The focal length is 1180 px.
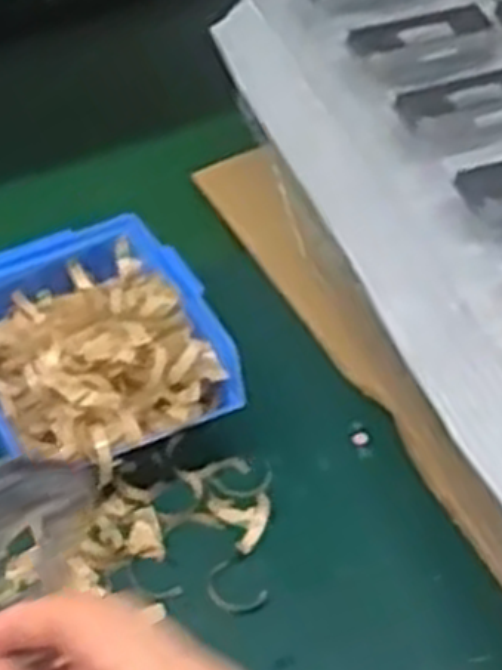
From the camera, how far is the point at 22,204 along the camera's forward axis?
30.12 inches

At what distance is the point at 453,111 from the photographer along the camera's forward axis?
2.021ft

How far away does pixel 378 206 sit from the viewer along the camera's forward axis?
61.1 centimetres

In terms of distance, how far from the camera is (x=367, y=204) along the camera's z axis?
616 millimetres

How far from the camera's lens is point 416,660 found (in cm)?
54.6

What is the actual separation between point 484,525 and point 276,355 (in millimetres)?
154

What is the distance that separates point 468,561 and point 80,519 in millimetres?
194

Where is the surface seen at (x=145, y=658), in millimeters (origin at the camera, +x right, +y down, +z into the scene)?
(-31, 97, 344)

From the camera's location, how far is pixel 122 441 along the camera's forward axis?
57.1cm

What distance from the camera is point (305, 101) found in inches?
26.66

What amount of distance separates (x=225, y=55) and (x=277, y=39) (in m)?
0.036

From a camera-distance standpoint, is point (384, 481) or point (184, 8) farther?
point (184, 8)

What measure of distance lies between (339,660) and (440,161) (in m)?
0.245

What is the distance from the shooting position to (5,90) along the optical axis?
90.1 cm

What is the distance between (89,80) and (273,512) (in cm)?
44.5

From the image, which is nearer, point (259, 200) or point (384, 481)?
point (384, 481)

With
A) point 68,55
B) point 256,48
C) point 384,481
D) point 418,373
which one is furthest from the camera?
point 68,55

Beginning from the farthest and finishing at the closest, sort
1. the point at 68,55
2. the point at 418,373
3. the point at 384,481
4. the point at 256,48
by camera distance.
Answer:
the point at 68,55
the point at 256,48
the point at 384,481
the point at 418,373

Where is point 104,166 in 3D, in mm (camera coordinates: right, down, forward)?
(-97, -110, 794)

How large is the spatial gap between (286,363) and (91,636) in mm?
330

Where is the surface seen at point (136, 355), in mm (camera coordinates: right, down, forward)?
(-56, 10, 580)

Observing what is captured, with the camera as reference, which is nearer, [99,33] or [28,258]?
[28,258]

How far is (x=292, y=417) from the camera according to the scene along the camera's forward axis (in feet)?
2.094
